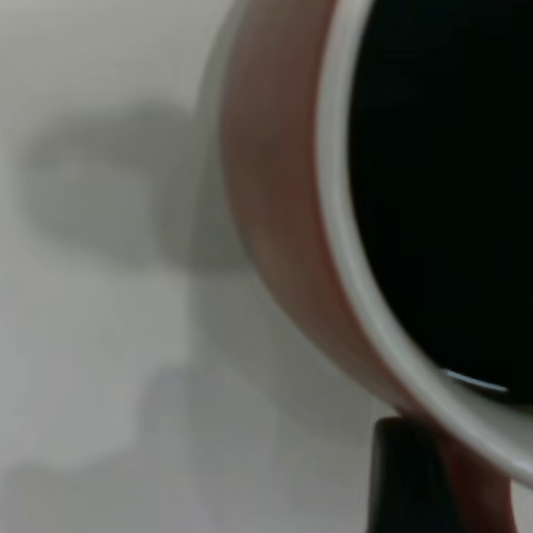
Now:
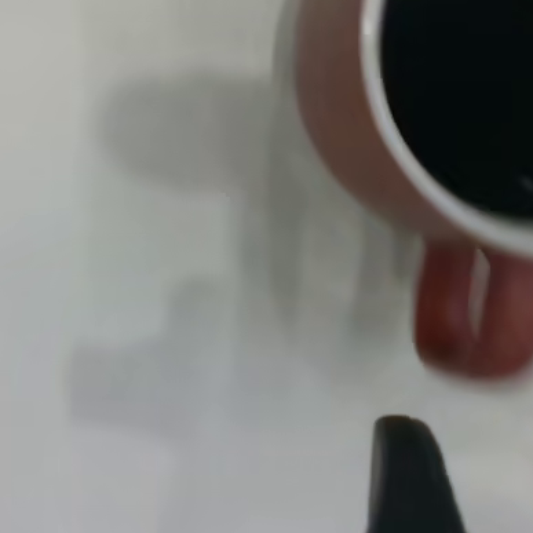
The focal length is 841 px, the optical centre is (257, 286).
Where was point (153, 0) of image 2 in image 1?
out of view
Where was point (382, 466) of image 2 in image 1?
on the gripper
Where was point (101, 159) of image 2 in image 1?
out of view
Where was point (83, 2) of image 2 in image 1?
out of view
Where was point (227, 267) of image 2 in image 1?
out of view
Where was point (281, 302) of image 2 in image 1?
out of view
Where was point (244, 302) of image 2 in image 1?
out of view
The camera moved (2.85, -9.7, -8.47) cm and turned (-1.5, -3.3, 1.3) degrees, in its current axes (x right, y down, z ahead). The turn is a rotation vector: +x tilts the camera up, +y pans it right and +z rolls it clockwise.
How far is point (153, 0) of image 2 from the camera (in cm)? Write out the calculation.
Same point in image 1: out of view, so can't triangulate
Depth ~ 23.4 cm
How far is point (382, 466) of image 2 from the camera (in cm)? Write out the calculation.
Same point in image 1: it moves with the camera, so can't triangulate
Depth ~ 11.1 cm
